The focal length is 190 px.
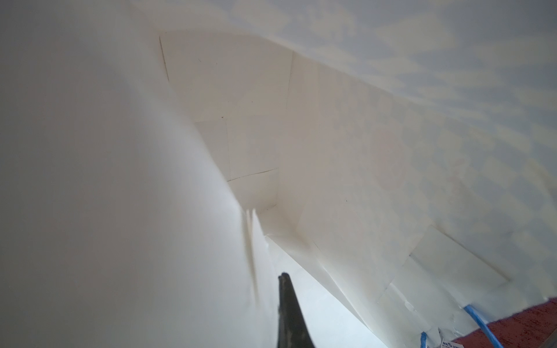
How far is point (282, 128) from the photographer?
11.46 inches
